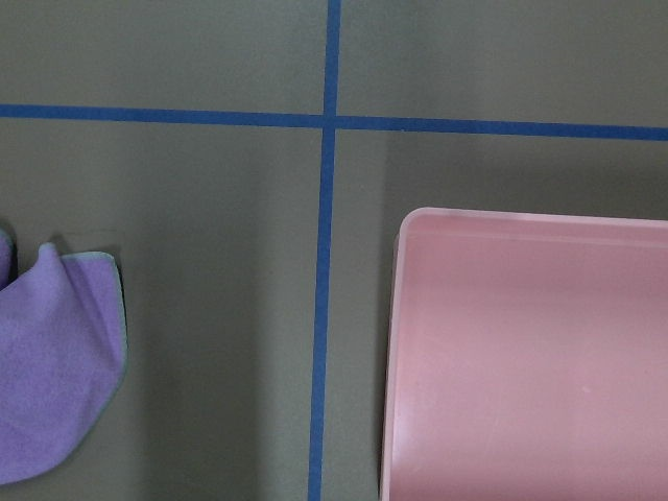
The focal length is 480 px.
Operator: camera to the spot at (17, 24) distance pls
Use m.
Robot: 0.369 m
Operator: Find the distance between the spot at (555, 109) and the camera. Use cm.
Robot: 36.7 cm
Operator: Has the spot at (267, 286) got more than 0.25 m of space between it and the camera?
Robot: yes
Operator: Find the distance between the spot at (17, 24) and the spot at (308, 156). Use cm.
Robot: 24.6 cm
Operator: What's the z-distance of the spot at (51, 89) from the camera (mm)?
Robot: 369 mm
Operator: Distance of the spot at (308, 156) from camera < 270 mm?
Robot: no
